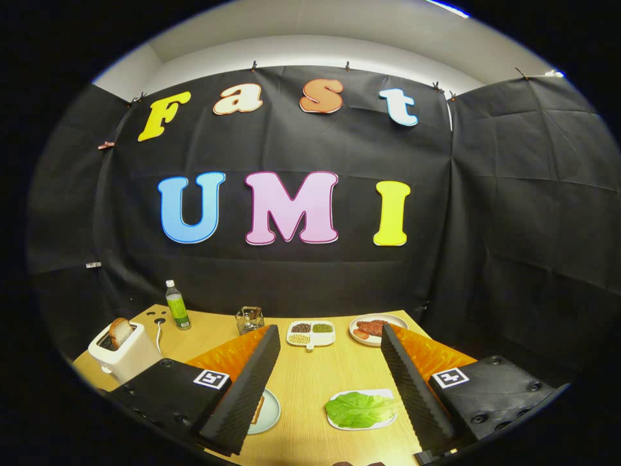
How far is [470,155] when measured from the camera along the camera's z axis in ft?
2.389

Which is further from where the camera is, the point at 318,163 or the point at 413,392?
the point at 318,163

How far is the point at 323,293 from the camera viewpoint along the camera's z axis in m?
0.832

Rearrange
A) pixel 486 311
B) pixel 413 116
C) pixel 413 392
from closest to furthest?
pixel 413 392, pixel 486 311, pixel 413 116

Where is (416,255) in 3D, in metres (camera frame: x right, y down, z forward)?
(0.465, 0.111, 0.845)

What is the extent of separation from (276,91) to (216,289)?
1.046 m

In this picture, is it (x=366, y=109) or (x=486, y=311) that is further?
(x=366, y=109)

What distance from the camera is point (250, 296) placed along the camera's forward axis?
2.684 feet

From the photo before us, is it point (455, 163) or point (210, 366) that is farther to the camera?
point (455, 163)

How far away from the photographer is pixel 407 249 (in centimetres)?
84.0

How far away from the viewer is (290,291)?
0.825 m

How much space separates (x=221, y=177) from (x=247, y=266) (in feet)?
1.389

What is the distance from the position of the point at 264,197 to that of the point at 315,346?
0.629 meters

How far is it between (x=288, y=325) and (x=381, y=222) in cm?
58.9

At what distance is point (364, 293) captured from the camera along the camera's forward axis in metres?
0.841

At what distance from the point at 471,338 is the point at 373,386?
2.026ft

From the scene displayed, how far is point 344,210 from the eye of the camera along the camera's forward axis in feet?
2.679

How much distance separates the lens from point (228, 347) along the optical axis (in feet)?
0.335

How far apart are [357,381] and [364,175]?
0.816m

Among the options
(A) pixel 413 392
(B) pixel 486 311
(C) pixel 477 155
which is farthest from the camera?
(C) pixel 477 155

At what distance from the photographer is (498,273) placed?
0.577 m

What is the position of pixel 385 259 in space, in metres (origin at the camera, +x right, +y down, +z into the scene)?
(0.312, 0.128, 0.837)

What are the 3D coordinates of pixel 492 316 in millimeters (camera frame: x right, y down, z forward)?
(720, 385, 548)
